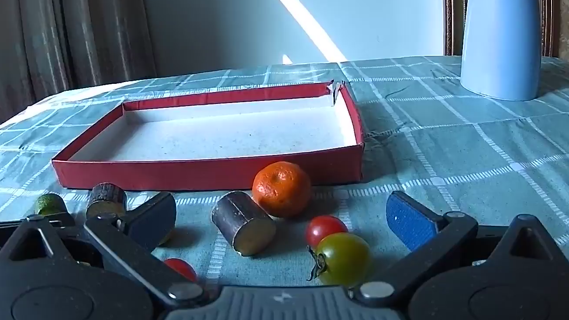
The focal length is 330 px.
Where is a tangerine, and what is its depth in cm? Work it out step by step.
Position in the image: (281, 189)
Opposite edges: (252, 189), (310, 189)
Span in the image = 310 − 252 = 58 px
True span ≈ 4.4 cm
Depth = focal length × true span ÷ span in the image = 330 × 4.4 ÷ 58 = 25.0 cm
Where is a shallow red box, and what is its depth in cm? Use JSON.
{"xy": [194, 142], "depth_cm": 37.9}
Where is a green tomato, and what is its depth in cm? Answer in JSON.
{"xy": [342, 256], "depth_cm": 16.6}
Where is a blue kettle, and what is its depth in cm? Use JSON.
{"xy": [502, 22], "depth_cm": 39.7}
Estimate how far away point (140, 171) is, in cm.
27.4
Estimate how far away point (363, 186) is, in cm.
27.2
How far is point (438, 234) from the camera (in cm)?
7.6
